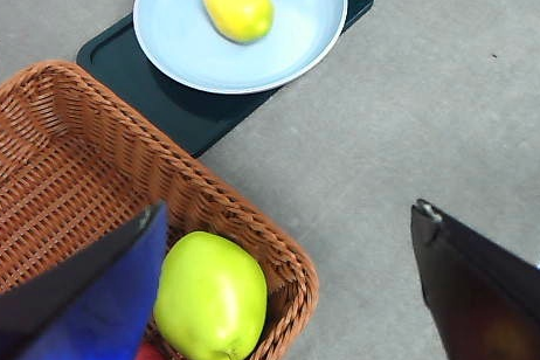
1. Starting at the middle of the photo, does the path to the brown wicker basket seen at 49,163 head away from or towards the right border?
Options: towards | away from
away from
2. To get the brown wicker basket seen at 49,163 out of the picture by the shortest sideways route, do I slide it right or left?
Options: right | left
left
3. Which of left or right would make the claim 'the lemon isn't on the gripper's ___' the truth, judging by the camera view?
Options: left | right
right
